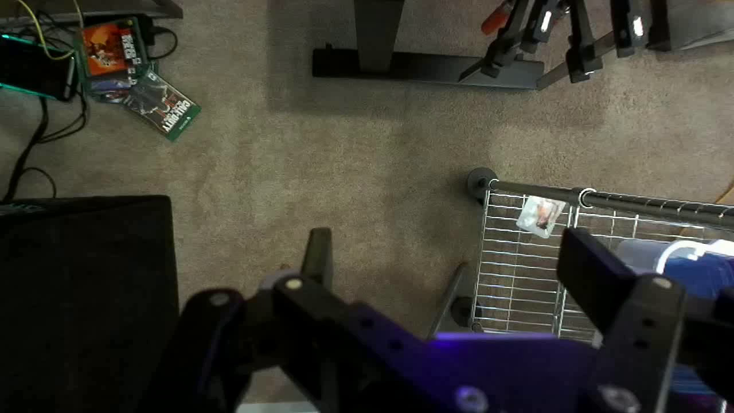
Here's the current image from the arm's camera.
Could you estimate how far pixel (691, 171) is from the camera? Tell me briefly.
125 centimeters, roughly.
Between pixel (649, 343) and pixel (631, 135), what's closest to the camera? Tell me briefly.
Pixel (649, 343) is closest.
how far apart pixel (423, 325) and pixel (276, 194)
Tell me briefly.
About 59 centimeters.
Estimate depth: pixel (423, 325). Tell me briefly.
127 centimeters, roughly.
